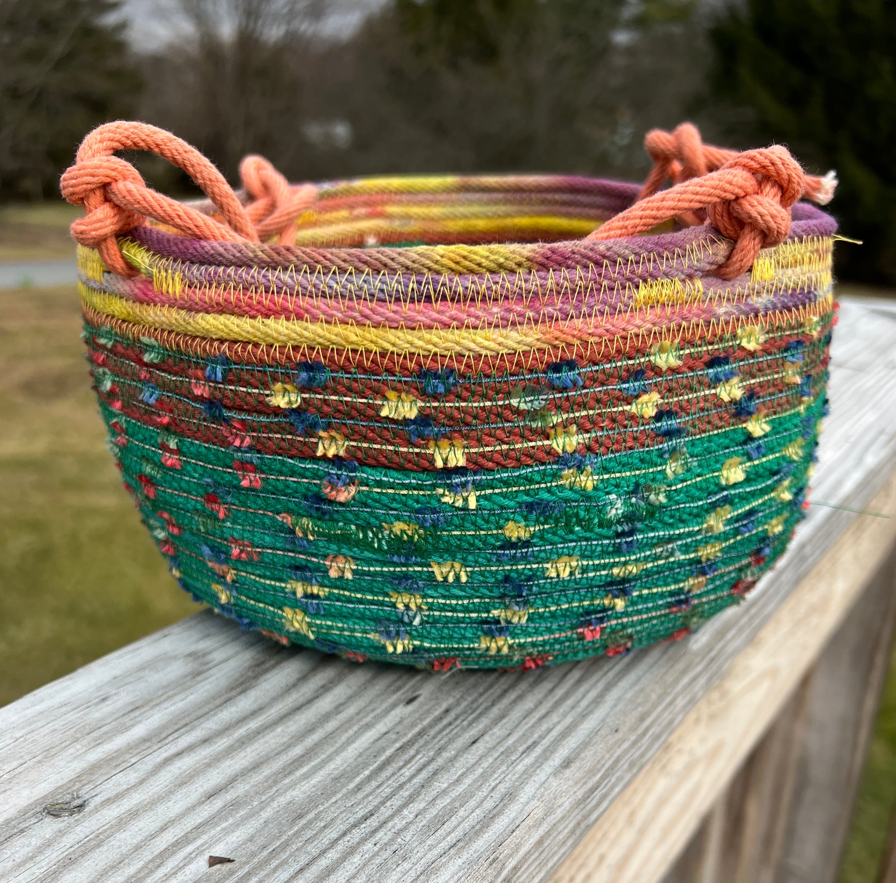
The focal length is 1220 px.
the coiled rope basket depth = 273 millimetres.
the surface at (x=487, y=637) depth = 308 millimetres.
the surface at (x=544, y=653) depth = 318 millimetres.
